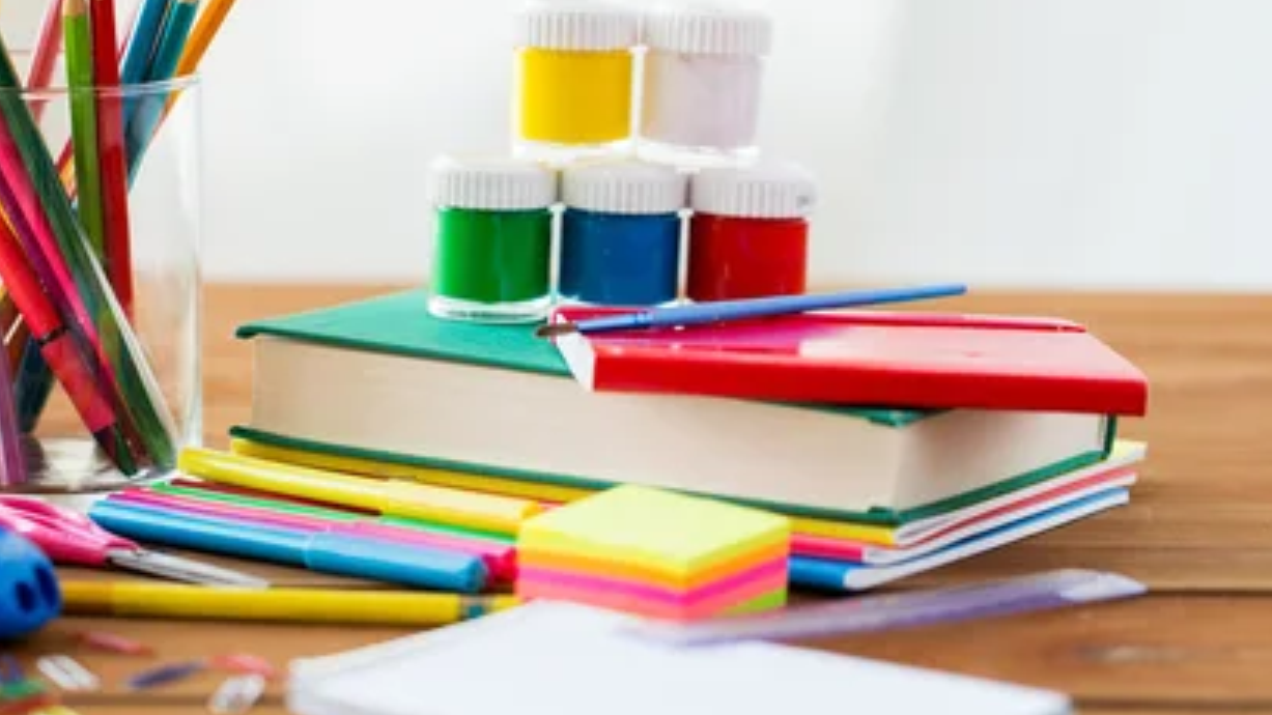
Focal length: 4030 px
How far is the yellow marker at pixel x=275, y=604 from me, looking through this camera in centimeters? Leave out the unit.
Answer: 105.2
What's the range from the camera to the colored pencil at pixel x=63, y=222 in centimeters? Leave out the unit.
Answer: 115.0
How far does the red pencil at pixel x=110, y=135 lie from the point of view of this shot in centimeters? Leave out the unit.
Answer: 116.2
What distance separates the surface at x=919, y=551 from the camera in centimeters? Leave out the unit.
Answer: 108.9
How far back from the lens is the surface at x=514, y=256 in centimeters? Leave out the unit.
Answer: 120.9
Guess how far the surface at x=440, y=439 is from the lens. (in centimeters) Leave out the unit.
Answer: 115.9
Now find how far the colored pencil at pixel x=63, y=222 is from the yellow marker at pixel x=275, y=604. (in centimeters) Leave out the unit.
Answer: 15.3
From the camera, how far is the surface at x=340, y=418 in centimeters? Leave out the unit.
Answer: 118.0
